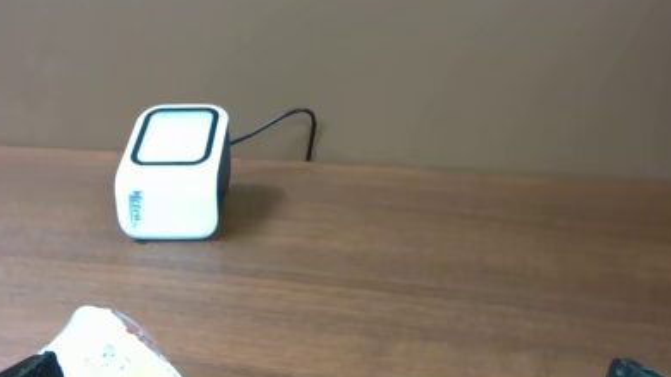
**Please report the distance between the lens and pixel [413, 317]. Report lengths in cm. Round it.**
40

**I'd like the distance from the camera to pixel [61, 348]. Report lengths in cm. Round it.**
25

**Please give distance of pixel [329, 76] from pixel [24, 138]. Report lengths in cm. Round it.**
40

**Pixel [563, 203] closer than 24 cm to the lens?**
no

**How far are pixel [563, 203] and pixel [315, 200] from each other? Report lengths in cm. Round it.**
25

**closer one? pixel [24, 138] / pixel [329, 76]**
pixel [329, 76]

